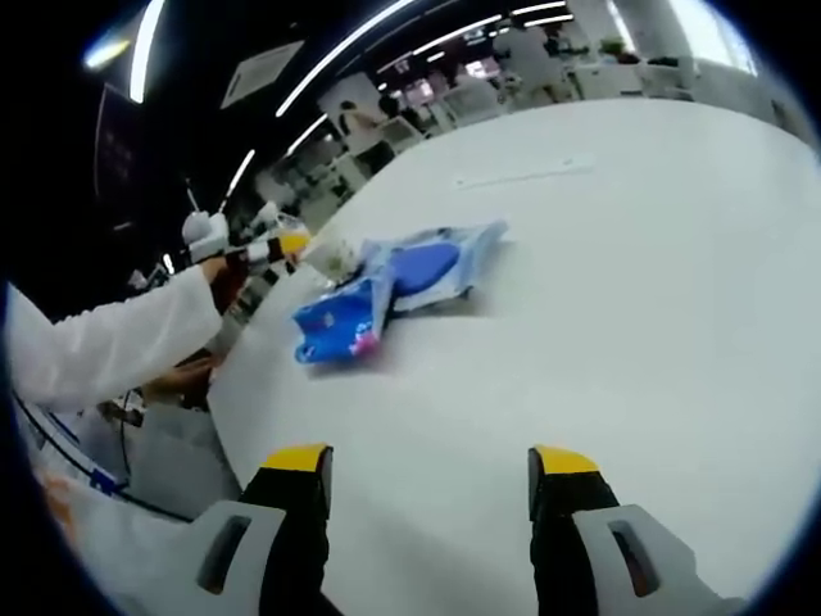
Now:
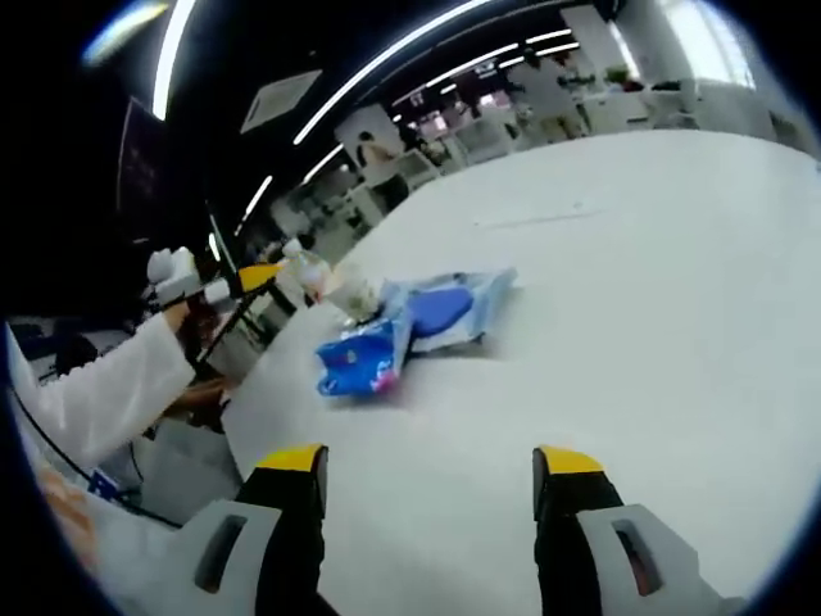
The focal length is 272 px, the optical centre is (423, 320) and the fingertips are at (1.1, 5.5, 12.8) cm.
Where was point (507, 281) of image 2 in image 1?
[495, 235]
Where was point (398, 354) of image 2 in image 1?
[377, 314]
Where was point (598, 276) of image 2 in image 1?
[592, 230]
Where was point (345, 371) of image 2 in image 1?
[323, 335]
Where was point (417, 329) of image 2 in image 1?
[399, 287]
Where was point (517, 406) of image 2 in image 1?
[507, 367]
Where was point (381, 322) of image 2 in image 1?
[360, 281]
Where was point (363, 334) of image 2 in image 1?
[341, 294]
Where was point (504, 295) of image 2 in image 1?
[492, 250]
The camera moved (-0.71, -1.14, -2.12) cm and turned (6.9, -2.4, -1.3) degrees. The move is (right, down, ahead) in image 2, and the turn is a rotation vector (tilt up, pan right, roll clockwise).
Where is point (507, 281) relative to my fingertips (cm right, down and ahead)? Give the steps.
Match in image 1: (495, 235)
Lens distortion: too large to triangulate
Depth by eye ≈ 28.8 cm
Right of the camera ≈ 9.2 cm
Down from the camera ≈ -4.3 cm
From the fingertips = (right, down, depth) - fingertips = (9.2, -4.3, 28.8) - (1.1, 5.5, 12.8) = (8.1, -9.8, 16.0) cm
Would closing now pinch that exact spot? no
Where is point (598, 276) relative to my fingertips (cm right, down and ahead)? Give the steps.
Match in image 1: (592, 230)
Lens distortion: too large to triangulate
Depth by eye ≈ 24.8 cm
Right of the camera ≈ 18.9 cm
Down from the camera ≈ -4.7 cm
From the fingertips = (right, down, depth) - fingertips = (18.9, -4.7, 24.8) - (1.1, 5.5, 12.8) = (17.8, -10.2, 12.0) cm
Would closing now pinch that exact spot? no
